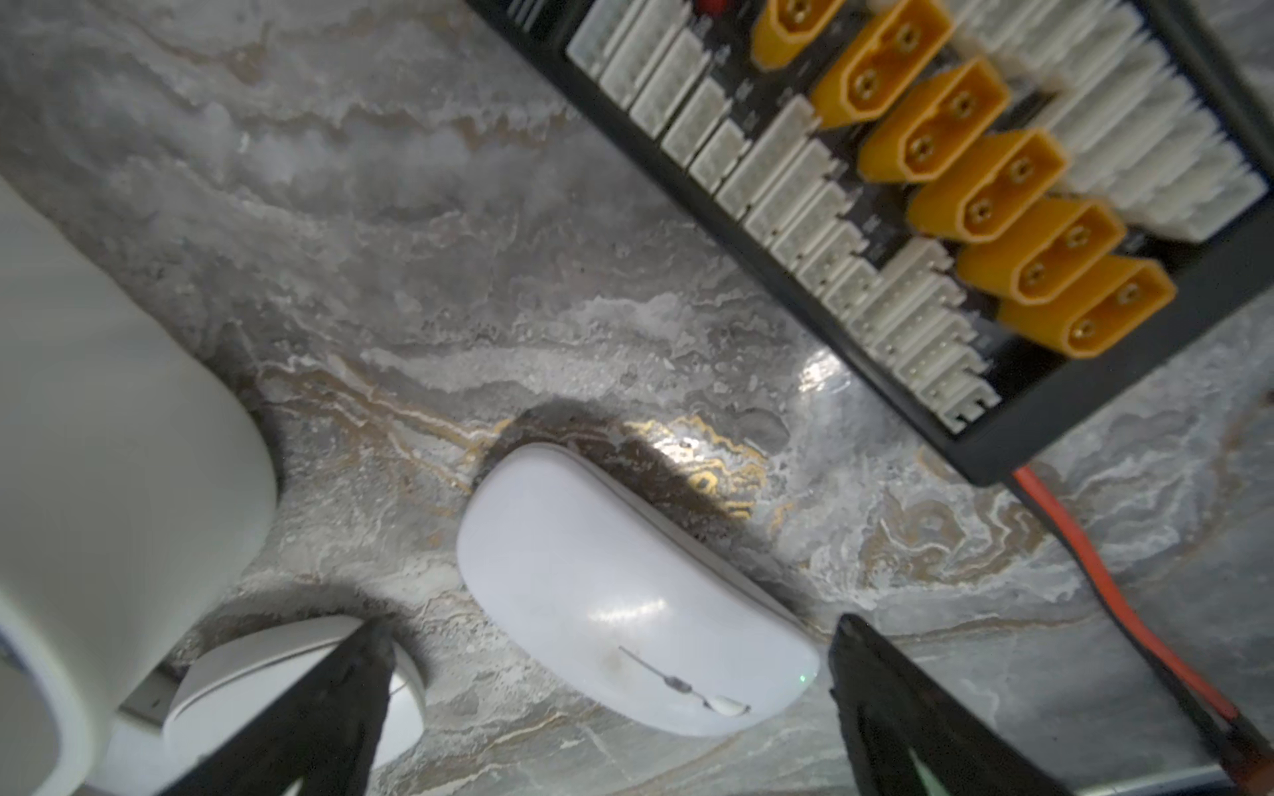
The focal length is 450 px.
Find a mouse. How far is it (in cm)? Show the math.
Location: (604, 590)
Edge pixels: (474, 493), (771, 716)
Span in the image = √((771 - 474)² + (716 - 493)²) = 371 px
True span ≈ 10.3 cm
Depth = focal length · true span / span in the image = 450 · 10.3 / 371 = 12.5 cm
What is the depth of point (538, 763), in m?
0.18
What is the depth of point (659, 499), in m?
0.13
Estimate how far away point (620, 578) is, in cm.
11.3
